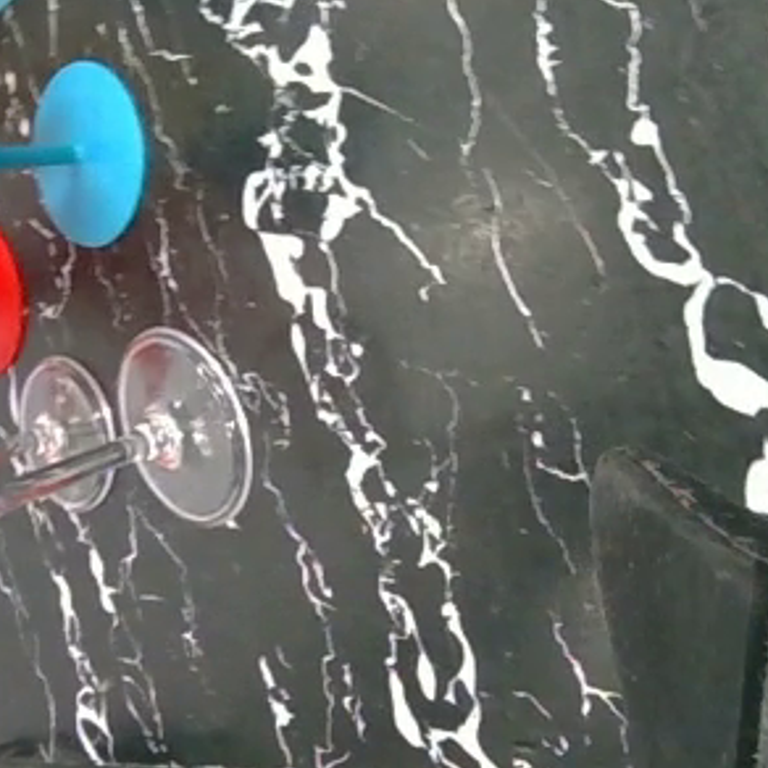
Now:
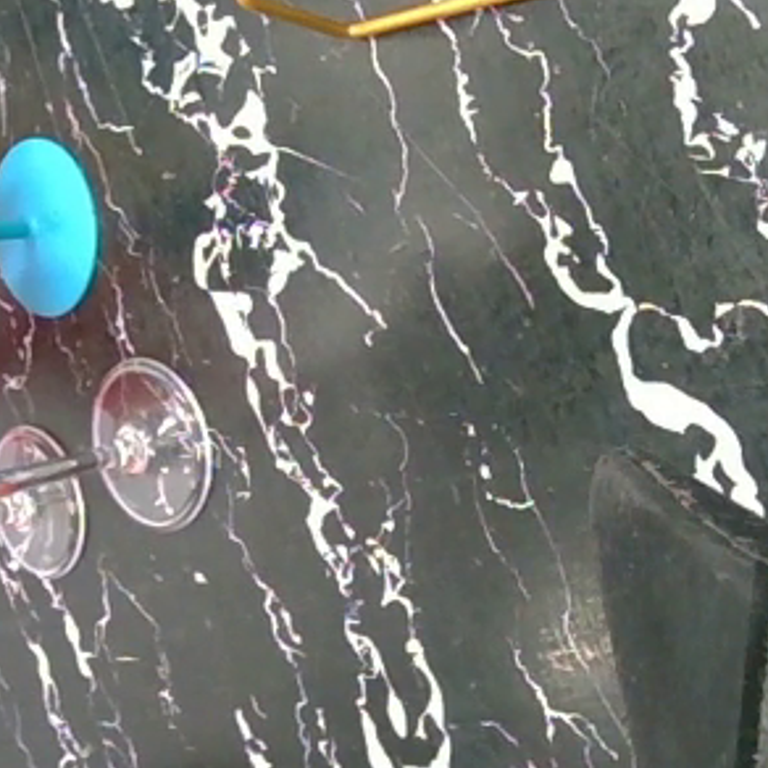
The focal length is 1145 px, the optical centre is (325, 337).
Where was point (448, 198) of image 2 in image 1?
[520, 153]
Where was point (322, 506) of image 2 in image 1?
[363, 461]
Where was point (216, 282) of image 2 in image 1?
[267, 223]
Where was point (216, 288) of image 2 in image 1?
[266, 229]
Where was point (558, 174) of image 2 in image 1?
[641, 135]
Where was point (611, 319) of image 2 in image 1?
[685, 292]
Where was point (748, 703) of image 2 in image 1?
on the gripper
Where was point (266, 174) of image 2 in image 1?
[327, 115]
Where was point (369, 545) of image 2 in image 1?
[409, 505]
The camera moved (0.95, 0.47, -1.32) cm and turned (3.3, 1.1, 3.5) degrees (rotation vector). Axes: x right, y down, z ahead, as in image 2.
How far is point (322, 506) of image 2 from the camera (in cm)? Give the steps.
Match in image 1: (363, 461)
Lens distortion: small
With the camera's turn undone = (363, 461) rotated by (-3.3, -1.1, -3.5) degrees = (351, 526)
Shift in x = 351 - 322 = 29 px
Pixels from centre = 351 - 325 = 26 px
Depth = (focal length × move right - pixels from centre × move ahead) / shift = (1145 × 0.95 - 26 × (-1.32)) / 29 = (1087.75 - (-34.32)) / 29 = 1122.07 / 29 = 38.7 cm
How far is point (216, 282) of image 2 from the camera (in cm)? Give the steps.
Match in image 1: (267, 223)
Lens distortion: small
With the camera's turn undone = (267, 223) rotated by (-3.3, -1.1, -3.5) degrees = (240, 294)
Shift in x = 240 - 216 = 24 px
Pixels from centre = 240 - 325 = -85 px
Depth = (focal length × move right - pixels from centre × move ahead) / shift = (1145 × 0.95 - (-85) × (-1.32)) / 24 = (1087.75 - 112.2) / 24 = 975.55 / 24 = 40.6 cm
